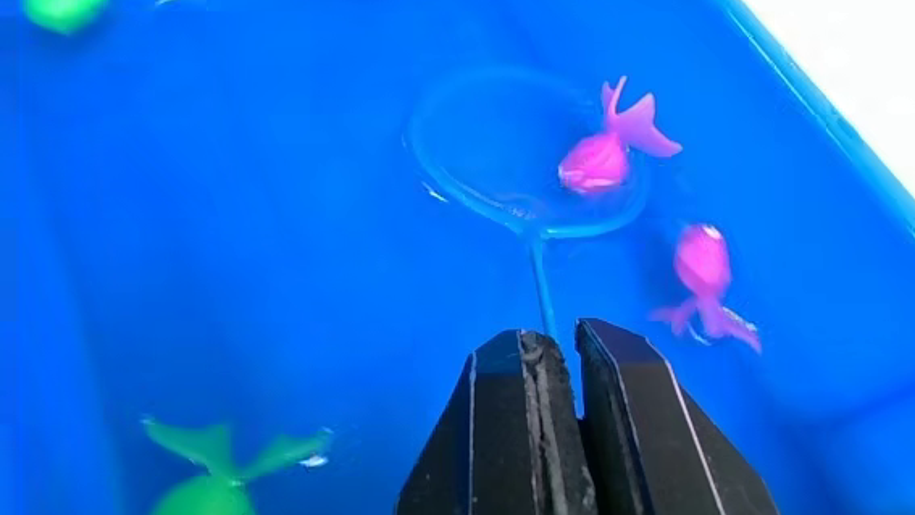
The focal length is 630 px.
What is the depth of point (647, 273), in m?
0.17
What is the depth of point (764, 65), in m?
0.16
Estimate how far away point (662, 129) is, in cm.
18.5
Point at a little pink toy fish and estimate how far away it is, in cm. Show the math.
Location: (593, 167)
Opposite edges: (561, 162), (654, 110)
Apparent size = sqrt((654 - 561)**2 + (162 - 110)**2) = 107 px
Real size ~ 3.2 cm
Depth = focal length * real size / apparent size = 630 * 3.2 / 107 = 18.8 cm
